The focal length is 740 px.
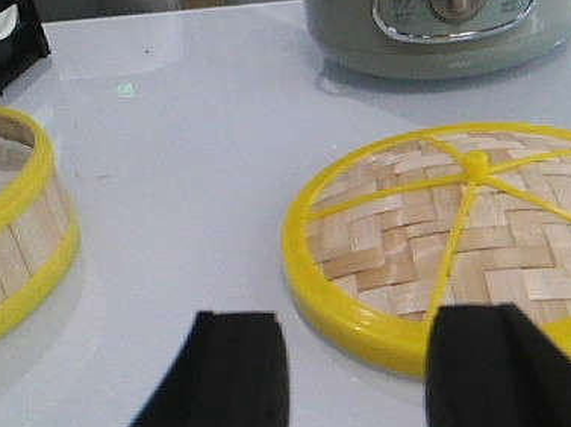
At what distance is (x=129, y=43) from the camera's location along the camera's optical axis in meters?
0.816

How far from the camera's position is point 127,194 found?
0.527 metres

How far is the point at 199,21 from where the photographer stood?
2.769 ft

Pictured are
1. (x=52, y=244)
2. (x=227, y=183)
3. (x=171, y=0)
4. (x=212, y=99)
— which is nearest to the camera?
(x=52, y=244)

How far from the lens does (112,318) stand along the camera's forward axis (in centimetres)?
41.4

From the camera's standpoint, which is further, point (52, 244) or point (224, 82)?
point (224, 82)

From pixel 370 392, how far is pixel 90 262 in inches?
8.09

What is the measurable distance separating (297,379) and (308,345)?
0.071 feet

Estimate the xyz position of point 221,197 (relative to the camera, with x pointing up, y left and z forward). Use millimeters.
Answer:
(11, 42, 505)

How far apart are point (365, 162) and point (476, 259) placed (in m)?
0.131

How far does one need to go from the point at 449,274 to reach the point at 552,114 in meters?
0.239

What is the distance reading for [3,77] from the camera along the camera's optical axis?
743mm

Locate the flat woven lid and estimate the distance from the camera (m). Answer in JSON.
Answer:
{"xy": [494, 232], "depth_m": 0.363}

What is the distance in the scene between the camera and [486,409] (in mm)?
89

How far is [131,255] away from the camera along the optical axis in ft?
1.522

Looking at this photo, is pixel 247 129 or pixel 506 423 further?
pixel 247 129

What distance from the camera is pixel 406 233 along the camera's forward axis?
0.378m

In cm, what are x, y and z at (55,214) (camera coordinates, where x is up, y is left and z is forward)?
(0.0, 13.4, 45.1)
